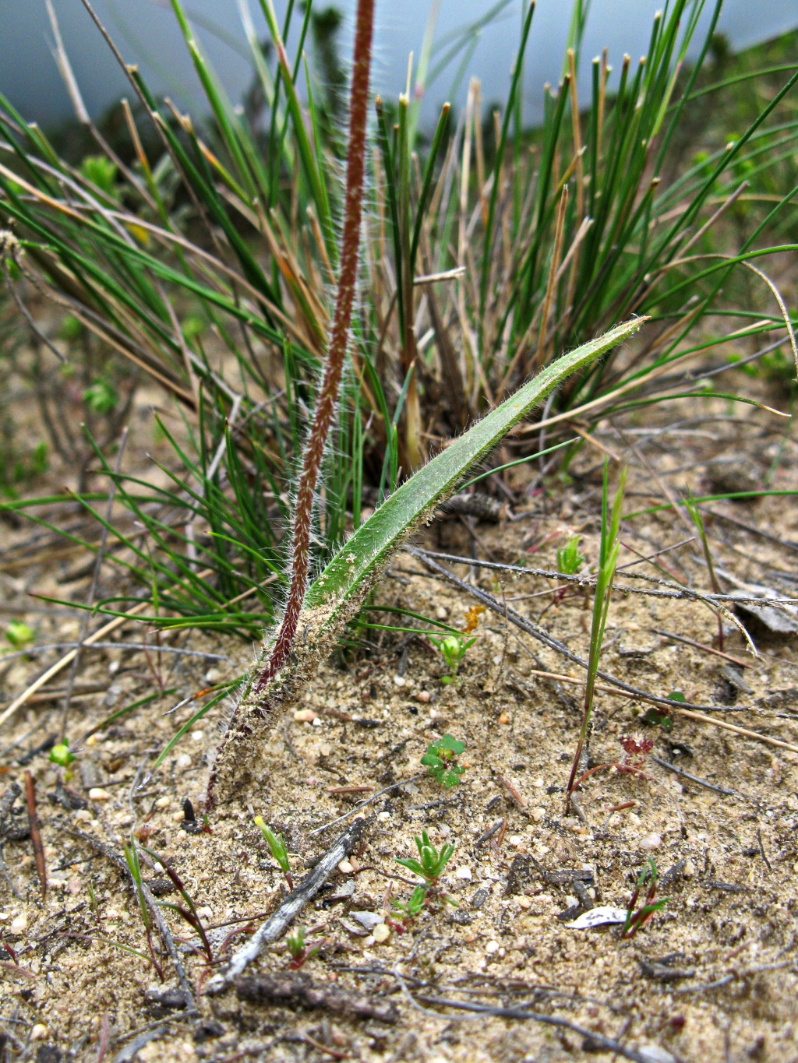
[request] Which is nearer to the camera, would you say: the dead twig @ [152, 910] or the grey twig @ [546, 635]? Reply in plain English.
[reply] That's the dead twig.
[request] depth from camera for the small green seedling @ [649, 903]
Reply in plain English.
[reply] It's about 12.0 centimeters away.
